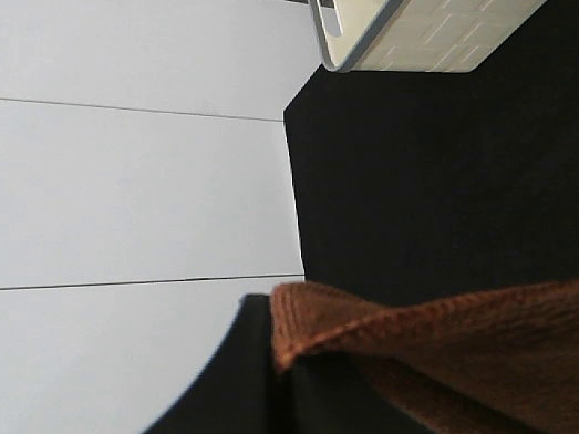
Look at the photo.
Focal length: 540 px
Give me the direct distance from point (337, 400) to point (101, 278). Give it in centimeters. No need to be exact. 104cm.
What distance is point (124, 49) from the camera at? Give it in centimeters. No need to be exact. 125cm.
Range to point (101, 278)? Give it in centimeters. No need to be exact. 105cm.
How much extra depth does point (344, 163) have over point (337, 400)? Give it in centimeters. No need to be exact. 102cm.
